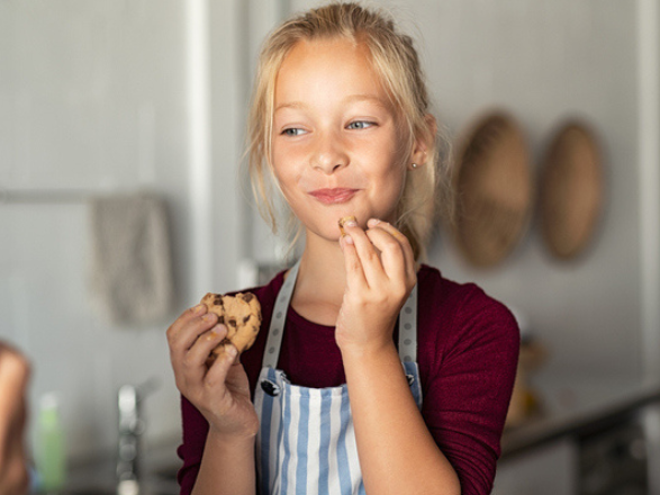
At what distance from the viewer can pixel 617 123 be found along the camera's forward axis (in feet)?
12.5

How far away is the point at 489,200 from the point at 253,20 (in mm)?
1136

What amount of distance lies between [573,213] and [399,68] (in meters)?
2.94

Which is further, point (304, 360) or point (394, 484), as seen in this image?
point (304, 360)

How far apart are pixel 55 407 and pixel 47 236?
346 mm

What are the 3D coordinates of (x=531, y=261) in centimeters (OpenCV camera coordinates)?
(73, 5, 325)

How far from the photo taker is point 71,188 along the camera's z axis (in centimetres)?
189

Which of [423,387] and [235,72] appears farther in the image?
[235,72]

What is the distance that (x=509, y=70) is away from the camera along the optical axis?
3.13 meters

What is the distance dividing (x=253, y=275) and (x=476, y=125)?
3.42 ft

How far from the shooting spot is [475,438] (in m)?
0.69

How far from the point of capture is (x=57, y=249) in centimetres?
187

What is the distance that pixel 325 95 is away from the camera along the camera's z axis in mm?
634

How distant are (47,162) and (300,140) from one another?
1.32 metres

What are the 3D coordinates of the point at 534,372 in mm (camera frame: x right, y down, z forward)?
(752, 461, 3280)

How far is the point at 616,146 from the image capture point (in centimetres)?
383

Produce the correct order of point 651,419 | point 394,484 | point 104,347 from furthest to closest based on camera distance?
point 651,419, point 104,347, point 394,484

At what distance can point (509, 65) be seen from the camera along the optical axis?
10.3 feet

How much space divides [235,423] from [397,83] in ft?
0.89

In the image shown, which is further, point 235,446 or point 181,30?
point 181,30

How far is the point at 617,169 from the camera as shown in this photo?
3.84 meters

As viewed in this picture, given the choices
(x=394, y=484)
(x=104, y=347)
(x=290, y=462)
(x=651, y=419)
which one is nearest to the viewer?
(x=394, y=484)

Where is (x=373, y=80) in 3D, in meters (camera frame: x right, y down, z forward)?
(0.03, -0.12, 0.64)
